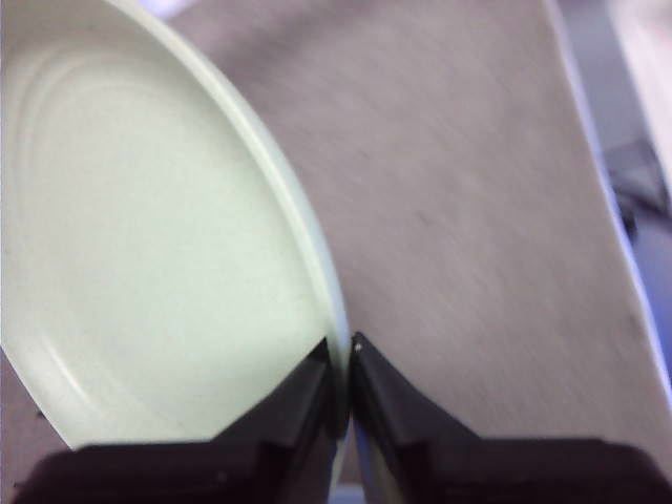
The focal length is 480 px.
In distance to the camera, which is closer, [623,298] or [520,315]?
[623,298]

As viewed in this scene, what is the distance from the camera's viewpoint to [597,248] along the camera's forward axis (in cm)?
30.6

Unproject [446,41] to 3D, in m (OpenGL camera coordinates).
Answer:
(0.095, 0.196, -0.443)

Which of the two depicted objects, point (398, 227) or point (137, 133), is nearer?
point (137, 133)

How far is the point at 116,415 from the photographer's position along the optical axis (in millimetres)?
196

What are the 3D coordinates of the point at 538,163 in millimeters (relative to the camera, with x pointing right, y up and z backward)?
(142, 66, -350)

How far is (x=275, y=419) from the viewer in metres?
0.085

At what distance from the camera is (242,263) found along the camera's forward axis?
0.145 meters

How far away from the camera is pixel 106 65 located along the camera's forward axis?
0.142 meters

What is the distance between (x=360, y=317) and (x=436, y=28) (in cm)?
28.6

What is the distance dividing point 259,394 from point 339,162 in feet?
1.093

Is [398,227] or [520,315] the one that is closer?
[520,315]

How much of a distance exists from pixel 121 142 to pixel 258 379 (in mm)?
88

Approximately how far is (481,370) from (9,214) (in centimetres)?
27.1

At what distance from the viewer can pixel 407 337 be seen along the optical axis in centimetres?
35.0

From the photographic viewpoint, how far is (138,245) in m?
0.165

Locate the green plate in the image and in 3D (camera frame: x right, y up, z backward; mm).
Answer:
[159,264], at (-63, -4, -163)

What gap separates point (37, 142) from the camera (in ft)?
0.554
